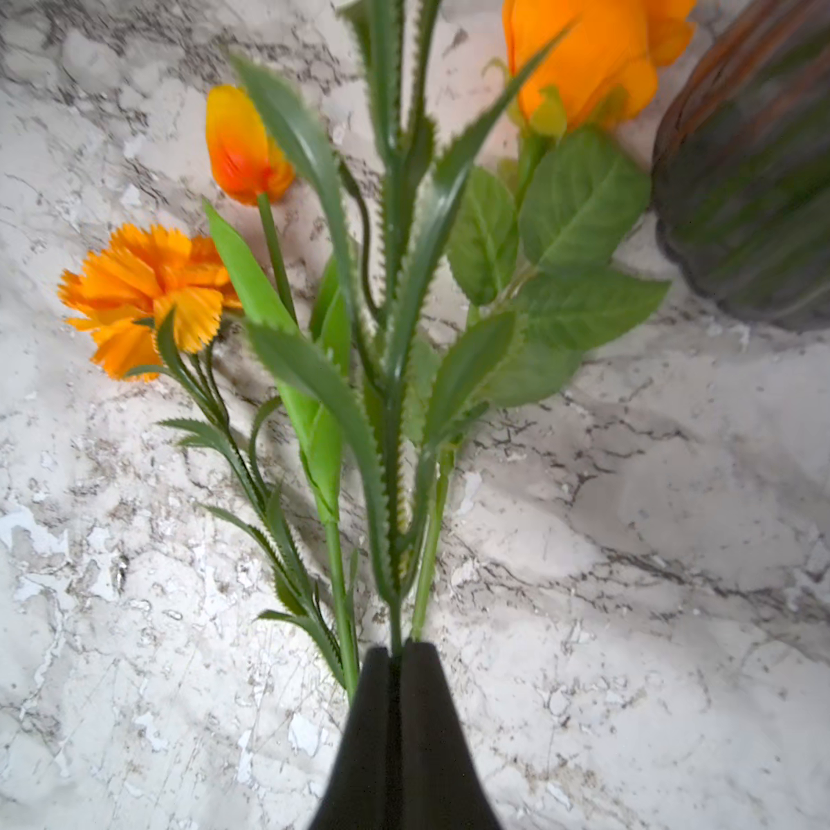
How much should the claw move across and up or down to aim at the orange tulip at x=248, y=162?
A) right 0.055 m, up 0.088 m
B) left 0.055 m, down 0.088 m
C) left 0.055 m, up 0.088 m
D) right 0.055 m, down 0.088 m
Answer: C
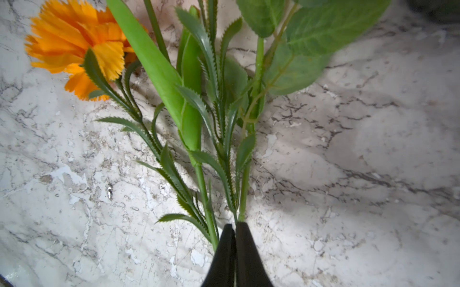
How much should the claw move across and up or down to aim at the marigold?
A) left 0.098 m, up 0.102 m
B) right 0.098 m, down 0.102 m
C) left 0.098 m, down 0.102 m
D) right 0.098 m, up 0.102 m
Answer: A
